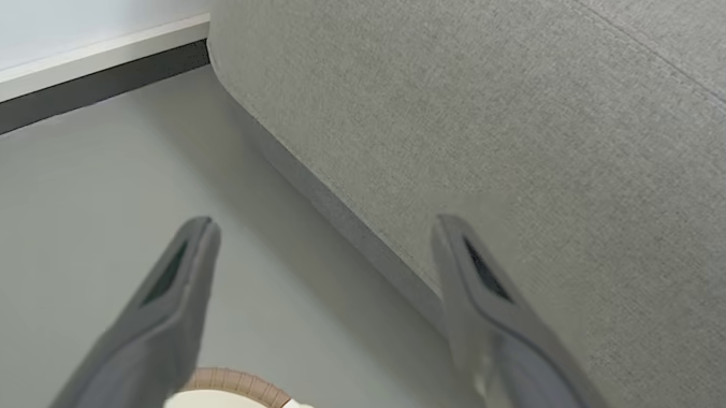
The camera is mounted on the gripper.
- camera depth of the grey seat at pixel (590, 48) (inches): 11.4
